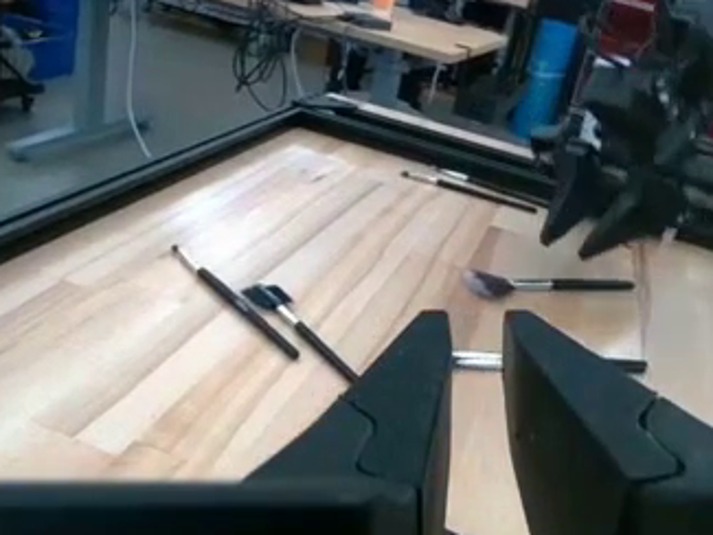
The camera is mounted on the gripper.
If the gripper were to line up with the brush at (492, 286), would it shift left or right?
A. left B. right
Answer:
B. right
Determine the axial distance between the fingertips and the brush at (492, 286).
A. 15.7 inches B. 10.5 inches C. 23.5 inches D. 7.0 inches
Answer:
A. 15.7 inches
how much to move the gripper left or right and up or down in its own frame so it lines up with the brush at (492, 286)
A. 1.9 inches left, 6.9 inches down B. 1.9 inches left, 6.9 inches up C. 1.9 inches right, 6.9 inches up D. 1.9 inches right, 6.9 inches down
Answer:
D. 1.9 inches right, 6.9 inches down
